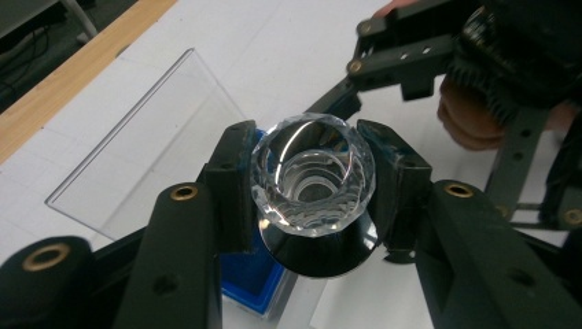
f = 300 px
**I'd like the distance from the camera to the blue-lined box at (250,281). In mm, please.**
Approximately 201 millimetres

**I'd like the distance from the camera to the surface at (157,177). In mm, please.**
Approximately 271 millimetres

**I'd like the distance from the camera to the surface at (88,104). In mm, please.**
Approximately 330 millimetres

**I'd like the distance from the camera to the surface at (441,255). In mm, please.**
Approximately 72 millimetres

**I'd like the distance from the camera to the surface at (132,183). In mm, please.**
Approximately 268 millimetres

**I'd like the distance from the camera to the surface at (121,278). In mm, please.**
Approximately 66 millimetres

